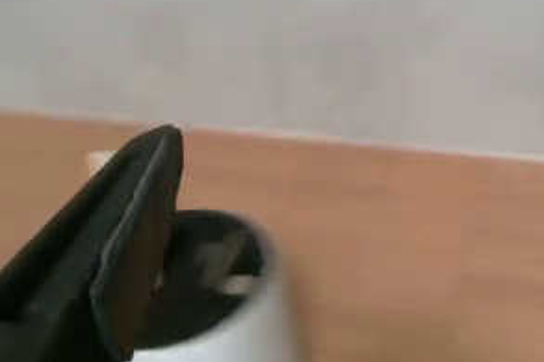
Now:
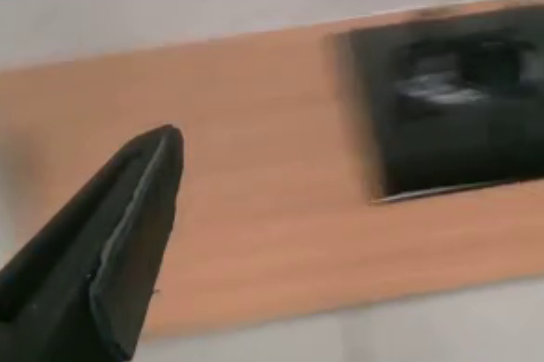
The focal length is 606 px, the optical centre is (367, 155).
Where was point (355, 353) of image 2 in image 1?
out of view
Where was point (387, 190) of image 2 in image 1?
out of view
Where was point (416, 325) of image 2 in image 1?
out of view
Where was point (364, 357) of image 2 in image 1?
out of view
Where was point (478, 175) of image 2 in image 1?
out of view
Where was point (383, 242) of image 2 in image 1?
out of view
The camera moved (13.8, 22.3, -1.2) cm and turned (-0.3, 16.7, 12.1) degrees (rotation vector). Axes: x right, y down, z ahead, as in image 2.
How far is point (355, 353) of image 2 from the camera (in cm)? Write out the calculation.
Same point in image 1: out of view, so can't triangulate
Depth ≈ 53.5 cm
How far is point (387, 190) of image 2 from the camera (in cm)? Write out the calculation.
Same point in image 1: out of view, so can't triangulate
Depth ≈ 52.3 cm
